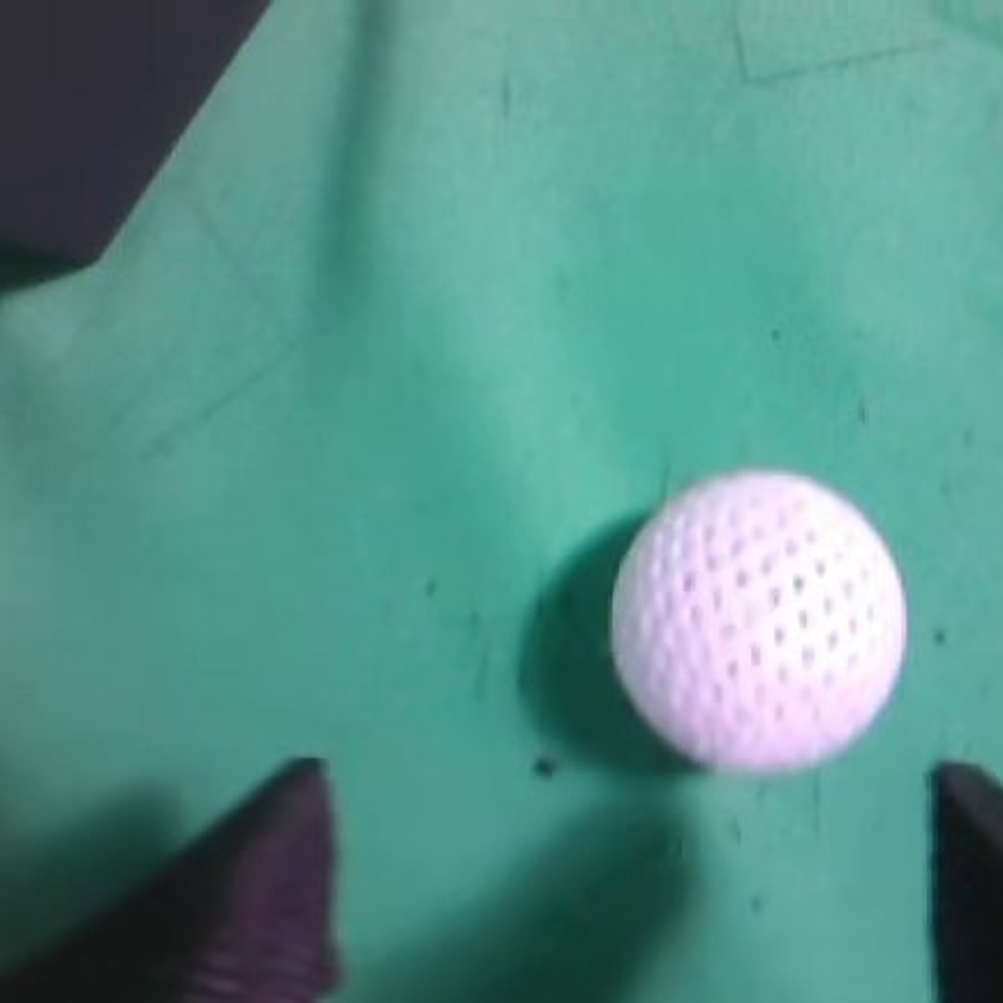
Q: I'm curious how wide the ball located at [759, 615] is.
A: About 0.041 m
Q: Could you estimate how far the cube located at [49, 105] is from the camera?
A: About 0.143 m
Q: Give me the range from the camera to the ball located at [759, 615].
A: About 0.143 m
